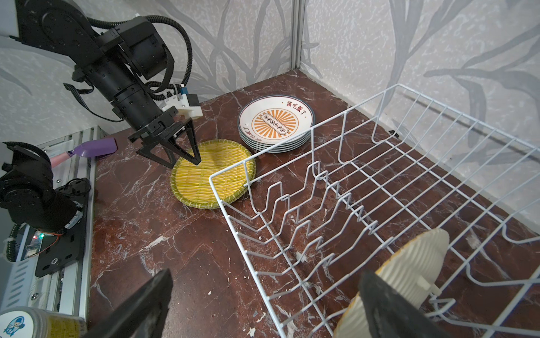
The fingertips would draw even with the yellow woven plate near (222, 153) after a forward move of 36.1cm.
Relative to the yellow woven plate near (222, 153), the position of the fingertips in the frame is lower.
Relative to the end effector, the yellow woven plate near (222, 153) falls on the left.
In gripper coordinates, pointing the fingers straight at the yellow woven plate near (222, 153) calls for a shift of 10.4cm left and 8.1cm down.
